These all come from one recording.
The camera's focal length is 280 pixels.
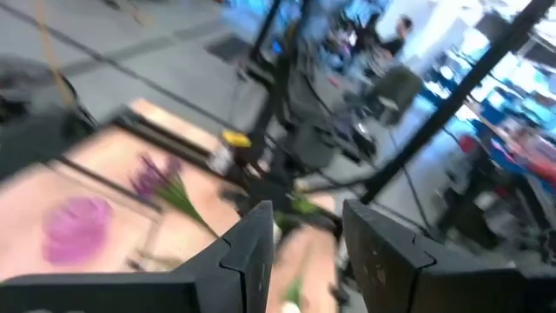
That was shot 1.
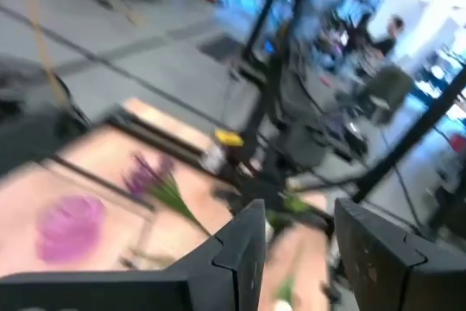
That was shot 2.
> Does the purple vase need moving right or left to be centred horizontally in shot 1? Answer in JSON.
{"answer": "right"}
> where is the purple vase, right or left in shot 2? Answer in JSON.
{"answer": "left"}
